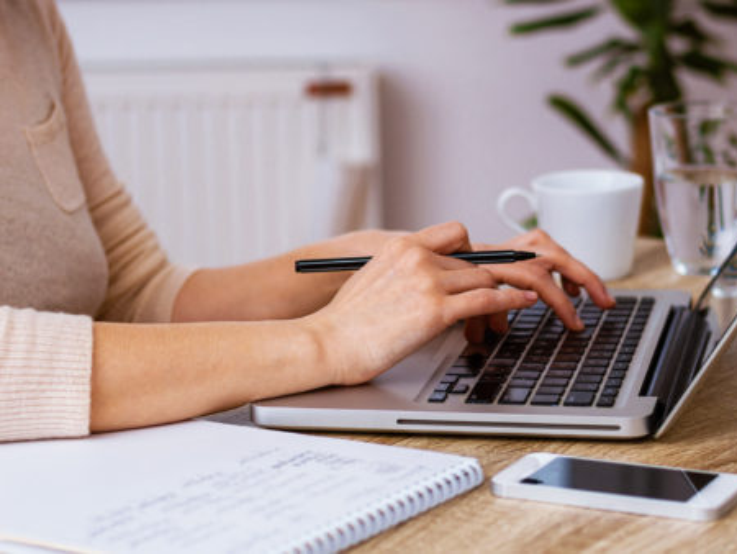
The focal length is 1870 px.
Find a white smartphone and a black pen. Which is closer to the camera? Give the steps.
White smartphone: at (623, 485), depth: about 86.4 cm
Black pen: at (364, 259), depth: about 108.9 cm
Compare the depths: 86.4 < 108.9
Closer to the camera: white smartphone
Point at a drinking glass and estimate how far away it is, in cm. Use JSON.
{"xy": [703, 179], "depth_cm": 128.6}
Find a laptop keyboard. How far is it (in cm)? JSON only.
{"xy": [552, 358], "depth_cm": 102.4}
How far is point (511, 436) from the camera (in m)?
0.940
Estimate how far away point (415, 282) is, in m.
1.001
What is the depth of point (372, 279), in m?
1.008
